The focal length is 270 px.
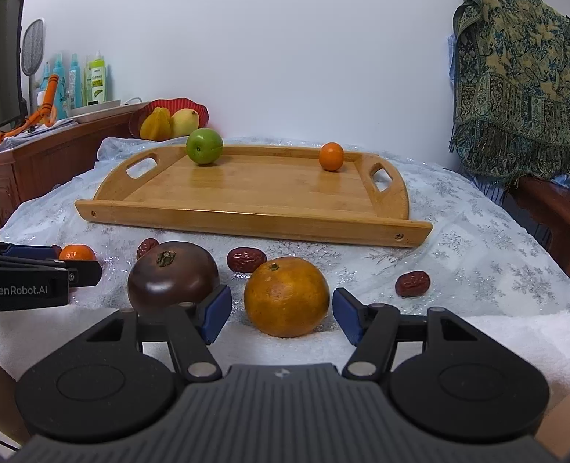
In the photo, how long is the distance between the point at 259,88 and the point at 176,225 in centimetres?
60.5

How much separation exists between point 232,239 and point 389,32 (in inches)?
28.34

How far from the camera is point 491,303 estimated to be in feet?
0.586

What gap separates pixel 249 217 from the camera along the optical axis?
23.6 centimetres

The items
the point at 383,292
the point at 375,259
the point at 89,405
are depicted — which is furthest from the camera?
the point at 375,259

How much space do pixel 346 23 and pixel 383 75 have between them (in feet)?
0.595

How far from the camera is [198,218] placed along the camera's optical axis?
242 millimetres

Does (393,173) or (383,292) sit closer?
(383,292)

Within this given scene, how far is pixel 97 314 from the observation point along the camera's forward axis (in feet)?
0.490

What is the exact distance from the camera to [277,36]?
2.029 feet

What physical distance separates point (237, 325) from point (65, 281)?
0.108 meters

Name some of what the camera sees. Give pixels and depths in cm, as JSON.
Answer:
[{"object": "big orange", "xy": [286, 297], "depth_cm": 12.7}, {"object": "tabletop", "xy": [470, 248], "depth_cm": 24.4}]

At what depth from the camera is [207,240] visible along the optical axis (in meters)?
0.247

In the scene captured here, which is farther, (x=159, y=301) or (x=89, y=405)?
(x=159, y=301)

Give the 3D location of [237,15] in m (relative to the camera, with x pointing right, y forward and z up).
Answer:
(-0.135, 0.594, 0.617)

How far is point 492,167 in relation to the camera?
1.810 feet

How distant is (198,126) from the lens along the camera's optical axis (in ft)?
2.043

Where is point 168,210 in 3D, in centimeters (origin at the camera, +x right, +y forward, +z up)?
(-10.9, 24.0, 1.9)
